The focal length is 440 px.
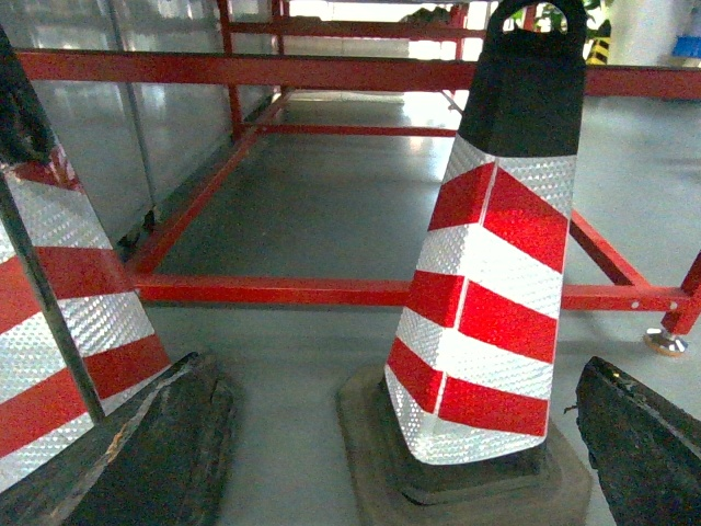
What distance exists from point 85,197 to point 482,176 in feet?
1.421

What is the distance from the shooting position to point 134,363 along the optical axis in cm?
56.3

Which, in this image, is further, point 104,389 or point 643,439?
point 104,389

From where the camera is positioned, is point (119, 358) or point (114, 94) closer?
point (119, 358)

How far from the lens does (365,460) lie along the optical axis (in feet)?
2.236

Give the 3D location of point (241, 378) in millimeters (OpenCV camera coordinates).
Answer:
(-228, 203, 848)

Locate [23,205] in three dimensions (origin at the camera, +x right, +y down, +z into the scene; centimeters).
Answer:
(-31.0, -6.2, 40.5)

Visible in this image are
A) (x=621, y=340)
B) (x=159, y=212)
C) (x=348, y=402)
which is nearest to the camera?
(x=348, y=402)

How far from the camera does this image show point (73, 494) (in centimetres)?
6.0

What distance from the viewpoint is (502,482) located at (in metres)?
0.633

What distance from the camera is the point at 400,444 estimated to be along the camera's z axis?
660mm

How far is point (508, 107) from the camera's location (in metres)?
0.423

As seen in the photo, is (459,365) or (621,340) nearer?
(459,365)

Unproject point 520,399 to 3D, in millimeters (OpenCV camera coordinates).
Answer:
(209, 166, 577)

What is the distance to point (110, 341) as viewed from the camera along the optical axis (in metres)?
0.517

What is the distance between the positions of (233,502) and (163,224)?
72.5cm

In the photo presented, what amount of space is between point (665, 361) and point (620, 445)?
104.9 centimetres

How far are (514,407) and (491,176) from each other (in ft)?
1.025

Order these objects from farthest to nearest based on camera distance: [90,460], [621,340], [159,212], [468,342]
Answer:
1. [159,212]
2. [621,340]
3. [468,342]
4. [90,460]

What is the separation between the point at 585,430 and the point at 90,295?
1.709 ft

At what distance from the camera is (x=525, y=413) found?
588 millimetres

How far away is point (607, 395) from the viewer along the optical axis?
0.089 metres

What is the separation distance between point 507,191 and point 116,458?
1.451 ft
